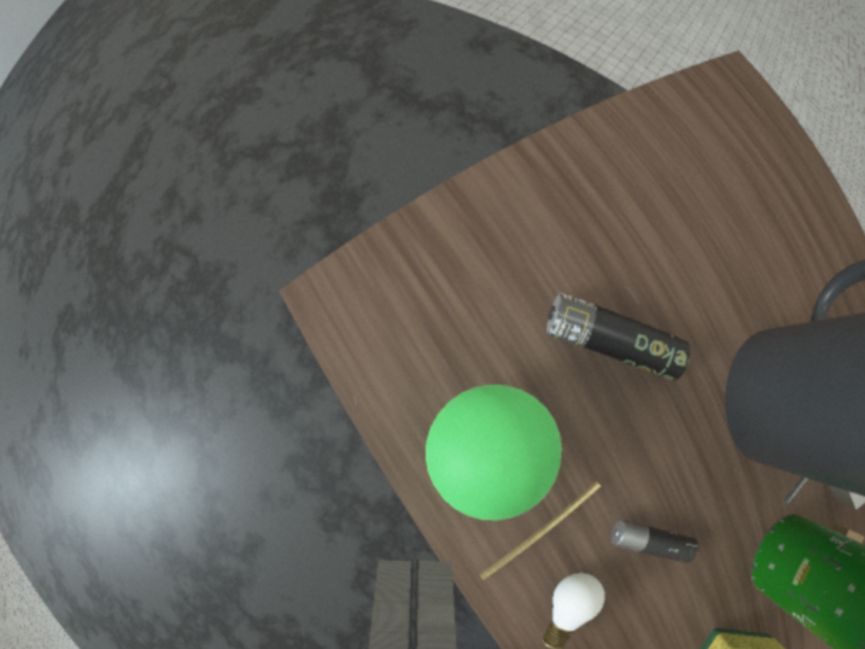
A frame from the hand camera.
left-right and up-down from the gripper axis to the bulb:
Right: 7.6 centimetres and down: 5.7 centimetres
left-right and up-down from the gripper axis to the battery located at [618, 337]:
Right: 9.0 centimetres and up: 5.8 centimetres
left-right and up-down from the gripper axis to the mug:
Right: 15.7 centimetres and up: 6.5 centimetres
left-right and up-down from the gripper axis to the ball located at [493, 452]:
Right: 2.7 centimetres and up: 3.0 centimetres
